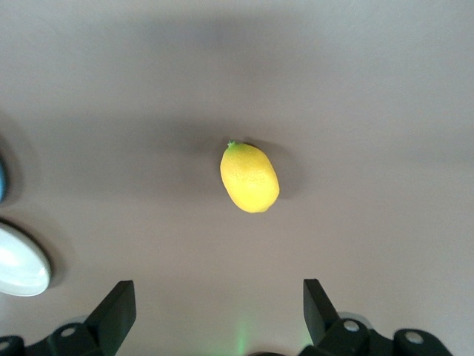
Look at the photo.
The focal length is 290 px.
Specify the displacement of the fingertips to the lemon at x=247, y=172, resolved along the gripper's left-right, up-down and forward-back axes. Right: 2.2 centimetres, then up: 4.9 centimetres, then forward: 15.6 centimetres
